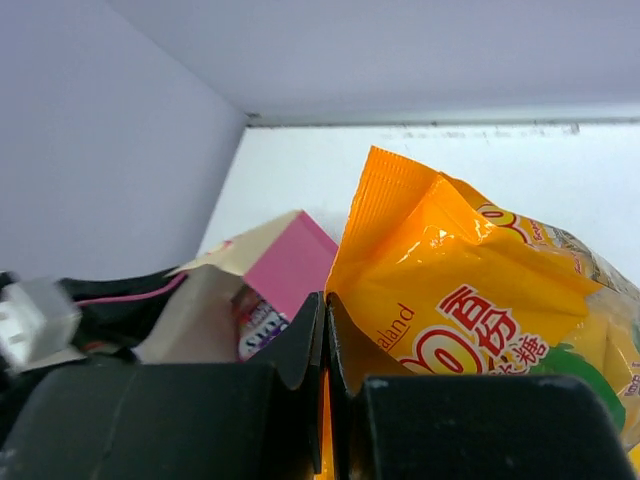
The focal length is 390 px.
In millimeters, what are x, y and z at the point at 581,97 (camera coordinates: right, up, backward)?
(322, 189, -494)

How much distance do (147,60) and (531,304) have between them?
0.82 meters

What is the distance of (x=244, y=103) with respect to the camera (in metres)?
0.88

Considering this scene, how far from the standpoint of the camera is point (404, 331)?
0.494ft

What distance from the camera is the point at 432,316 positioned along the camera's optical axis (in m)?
0.15

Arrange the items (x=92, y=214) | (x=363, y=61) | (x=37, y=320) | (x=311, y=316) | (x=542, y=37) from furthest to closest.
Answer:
(x=92, y=214)
(x=363, y=61)
(x=542, y=37)
(x=37, y=320)
(x=311, y=316)

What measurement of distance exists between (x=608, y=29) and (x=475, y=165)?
0.21 metres

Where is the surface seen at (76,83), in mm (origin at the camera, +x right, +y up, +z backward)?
(-426, 276, -658)

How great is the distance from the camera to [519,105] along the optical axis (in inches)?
21.54

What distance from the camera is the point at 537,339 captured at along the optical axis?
5.79 inches

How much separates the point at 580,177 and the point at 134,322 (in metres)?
0.52

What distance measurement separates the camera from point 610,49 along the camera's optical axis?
1.369 ft

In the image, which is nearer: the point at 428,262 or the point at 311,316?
the point at 311,316

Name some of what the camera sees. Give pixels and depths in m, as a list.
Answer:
- packet [470, 300]: 0.151 m
- bag [440, 270]: 0.152 m

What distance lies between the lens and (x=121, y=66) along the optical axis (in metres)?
0.71

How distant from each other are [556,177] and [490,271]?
419 millimetres

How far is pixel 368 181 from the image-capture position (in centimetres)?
14.9

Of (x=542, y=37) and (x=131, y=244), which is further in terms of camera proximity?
(x=131, y=244)
